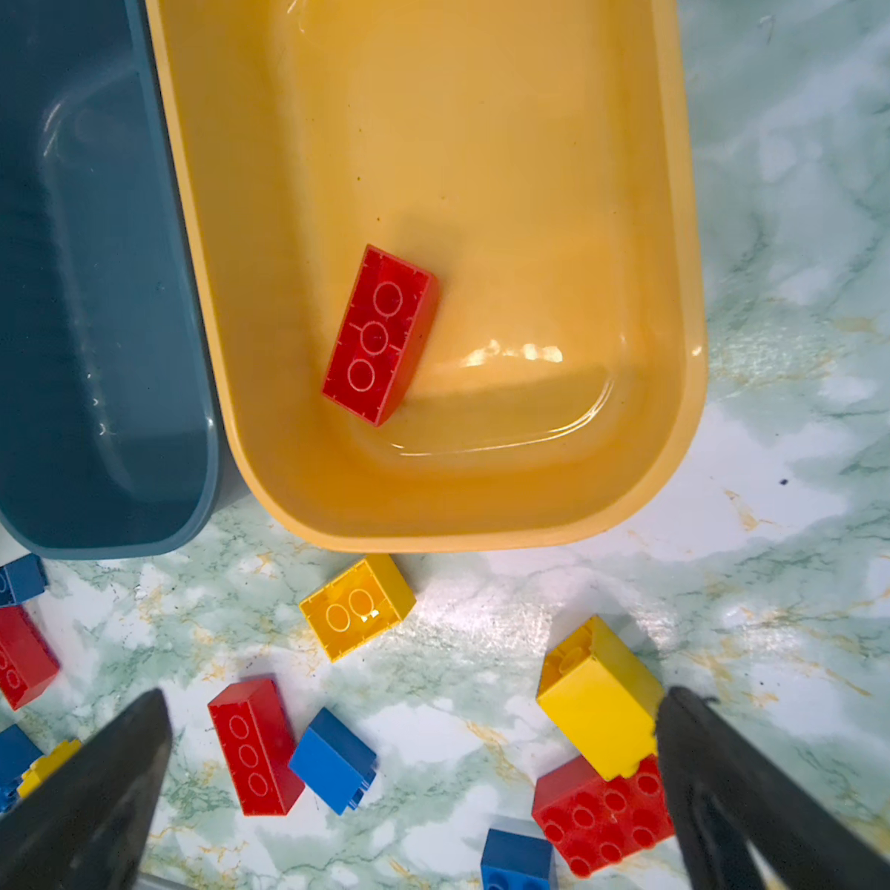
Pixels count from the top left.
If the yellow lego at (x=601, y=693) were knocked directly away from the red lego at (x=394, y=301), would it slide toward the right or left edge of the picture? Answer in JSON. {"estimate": "right"}
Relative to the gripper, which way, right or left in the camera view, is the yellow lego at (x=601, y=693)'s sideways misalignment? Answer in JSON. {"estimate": "right"}
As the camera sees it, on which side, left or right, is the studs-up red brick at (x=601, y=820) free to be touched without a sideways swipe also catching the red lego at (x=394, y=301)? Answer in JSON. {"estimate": "right"}
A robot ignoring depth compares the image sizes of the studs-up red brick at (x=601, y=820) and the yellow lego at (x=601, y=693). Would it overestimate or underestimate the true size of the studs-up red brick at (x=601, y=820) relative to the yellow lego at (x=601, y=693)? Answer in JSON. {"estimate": "overestimate"}
